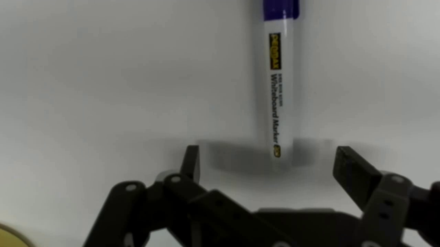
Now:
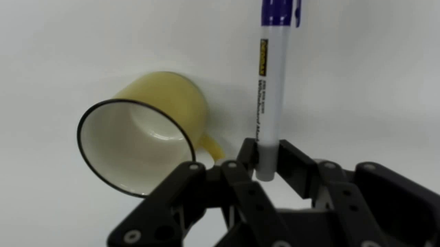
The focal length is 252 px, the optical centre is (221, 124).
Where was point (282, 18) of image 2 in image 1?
moved
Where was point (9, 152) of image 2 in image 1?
out of view
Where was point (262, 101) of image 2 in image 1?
moved
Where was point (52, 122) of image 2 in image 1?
out of view
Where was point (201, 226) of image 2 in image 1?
moved
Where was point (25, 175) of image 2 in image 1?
out of view
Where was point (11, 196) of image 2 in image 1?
out of view
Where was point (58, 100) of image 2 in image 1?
out of view
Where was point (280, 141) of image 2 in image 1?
on the gripper
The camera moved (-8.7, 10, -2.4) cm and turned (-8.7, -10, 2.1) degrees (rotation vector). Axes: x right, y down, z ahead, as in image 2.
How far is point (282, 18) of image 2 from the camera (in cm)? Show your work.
Same point in image 1: it moved, so can't triangulate
Depth ≈ 12.5 cm
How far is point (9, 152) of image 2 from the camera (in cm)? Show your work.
Same point in image 1: out of view, so can't triangulate
Depth ≈ 33.5 cm
